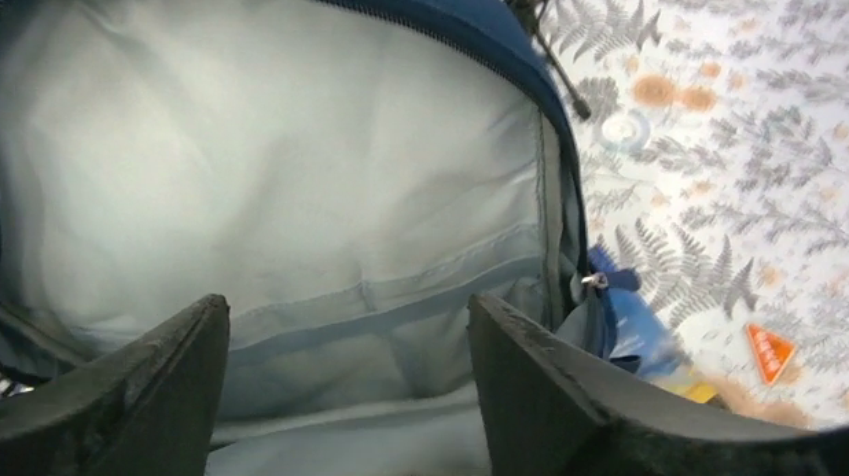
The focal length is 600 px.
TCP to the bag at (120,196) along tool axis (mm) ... 82
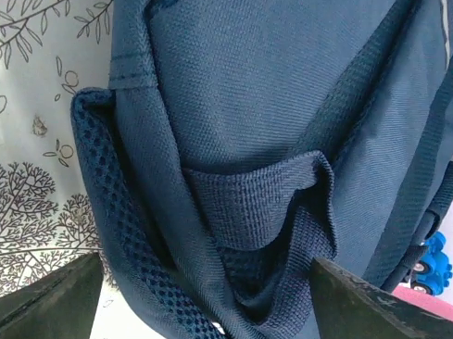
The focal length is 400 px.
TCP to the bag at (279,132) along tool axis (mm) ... 24
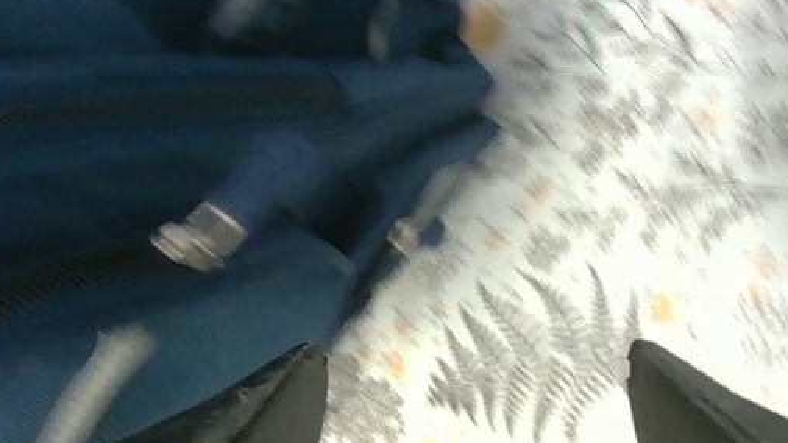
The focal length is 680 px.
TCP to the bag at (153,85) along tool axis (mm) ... 56
